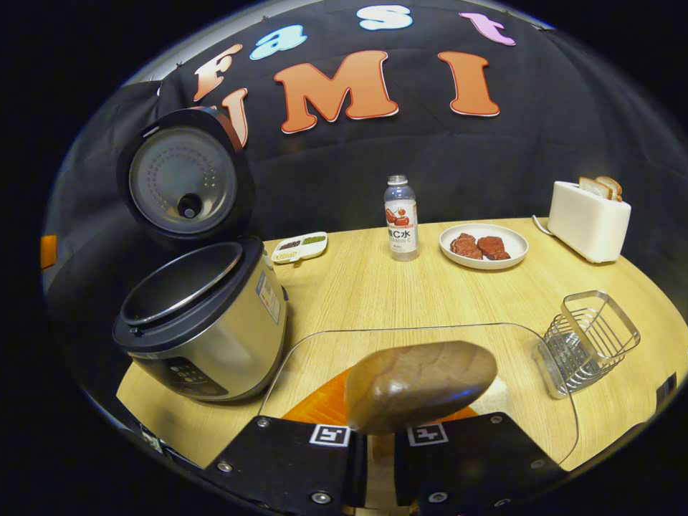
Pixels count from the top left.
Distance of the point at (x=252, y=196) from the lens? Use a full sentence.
The distance between the lens and the point at (x=252, y=196) is 29.2 cm.
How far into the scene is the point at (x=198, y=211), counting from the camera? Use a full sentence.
The scene depth at the point at (x=198, y=211) is 29.5 cm.
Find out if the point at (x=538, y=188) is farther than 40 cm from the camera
yes
